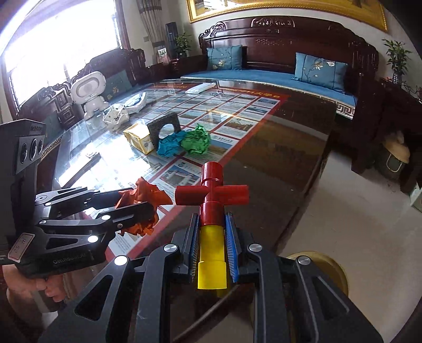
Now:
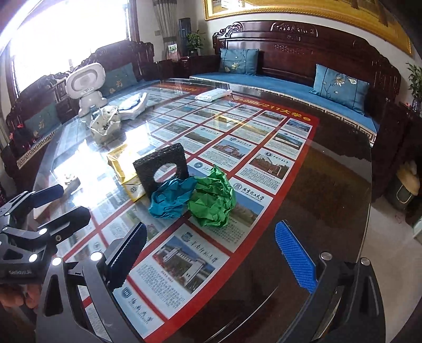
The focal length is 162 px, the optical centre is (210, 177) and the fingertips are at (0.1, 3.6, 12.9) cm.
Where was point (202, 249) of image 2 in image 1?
[191, 169]
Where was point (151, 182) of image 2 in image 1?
[157, 137]
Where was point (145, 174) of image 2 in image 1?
[154, 131]
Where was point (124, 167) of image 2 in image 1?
[138, 134]
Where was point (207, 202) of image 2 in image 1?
[193, 141]
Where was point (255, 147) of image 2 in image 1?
[229, 117]
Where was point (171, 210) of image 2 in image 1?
[171, 148]
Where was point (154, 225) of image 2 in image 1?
[160, 163]
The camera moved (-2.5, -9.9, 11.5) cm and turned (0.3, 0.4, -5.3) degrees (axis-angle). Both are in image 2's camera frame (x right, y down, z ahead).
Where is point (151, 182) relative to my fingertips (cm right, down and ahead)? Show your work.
In image 1: (157, 137)
Lens distortion: too large to triangulate
Depth ~ 19.9 cm
Right of the camera ~ -7.5 cm
Down from the camera ~ 0.7 cm
Offset = (right, down, depth) - fingertips = (-7.5, 0.7, 19.9) - (0.1, 3.6, 12.9) = (-7.6, -2.9, 7.0) cm
Between the fingers? no
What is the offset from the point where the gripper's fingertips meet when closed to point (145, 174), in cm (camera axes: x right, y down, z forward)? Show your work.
In image 1: (154, 131)
Lens distortion: too large to triangulate
Depth ~ 18.8 cm
Right of the camera ~ -7.9 cm
Down from the camera ~ -0.4 cm
Offset = (right, down, depth) - fingertips = (-7.9, -0.4, 18.8) - (0.1, 3.6, 12.9) = (-8.0, -4.0, 5.9) cm
Between the fingers? no
